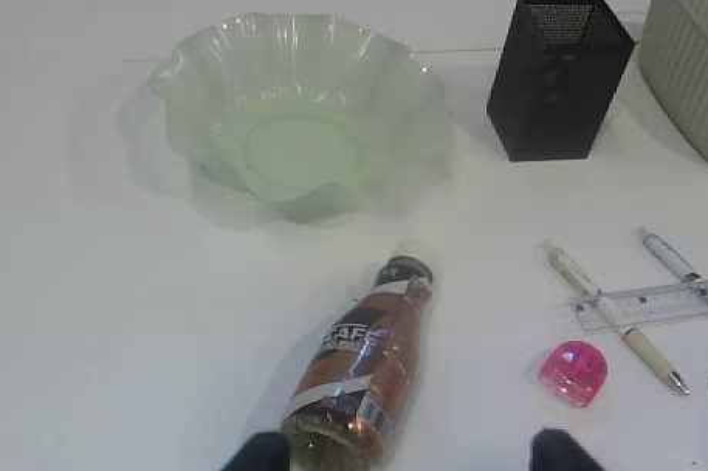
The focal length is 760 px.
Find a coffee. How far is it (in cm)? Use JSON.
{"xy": [360, 367], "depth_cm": 40.6}
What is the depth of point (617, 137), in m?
0.68
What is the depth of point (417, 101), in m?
0.60
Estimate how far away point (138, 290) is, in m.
0.49
